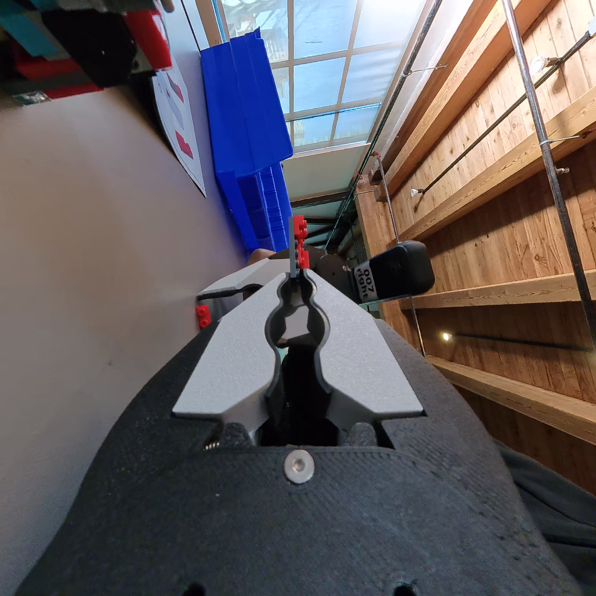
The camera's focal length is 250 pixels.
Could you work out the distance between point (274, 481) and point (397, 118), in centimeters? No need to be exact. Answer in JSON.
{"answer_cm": 503}
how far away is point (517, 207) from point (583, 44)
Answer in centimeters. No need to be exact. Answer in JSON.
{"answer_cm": 124}
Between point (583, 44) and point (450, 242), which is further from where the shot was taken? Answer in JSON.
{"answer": "point (450, 242)"}
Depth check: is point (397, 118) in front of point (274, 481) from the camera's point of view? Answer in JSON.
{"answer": false}
